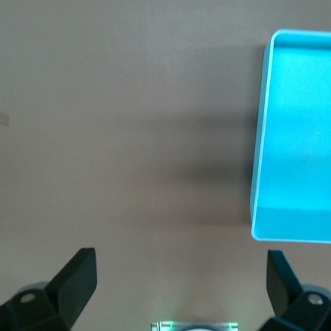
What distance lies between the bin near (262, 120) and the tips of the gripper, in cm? 30.8
